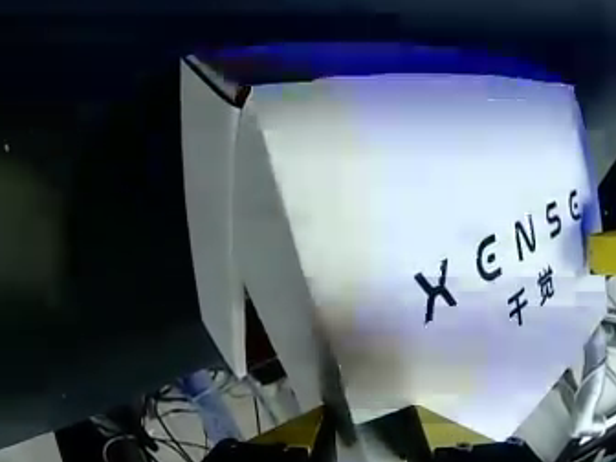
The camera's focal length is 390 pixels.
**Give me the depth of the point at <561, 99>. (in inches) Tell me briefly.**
Estimated at 6.2 inches.

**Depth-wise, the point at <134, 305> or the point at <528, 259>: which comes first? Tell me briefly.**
The point at <528, 259> is in front.

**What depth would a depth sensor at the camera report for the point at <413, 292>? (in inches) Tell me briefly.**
About 4.0 inches.

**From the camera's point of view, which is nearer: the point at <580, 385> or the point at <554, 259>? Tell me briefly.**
Going with the point at <554, 259>.

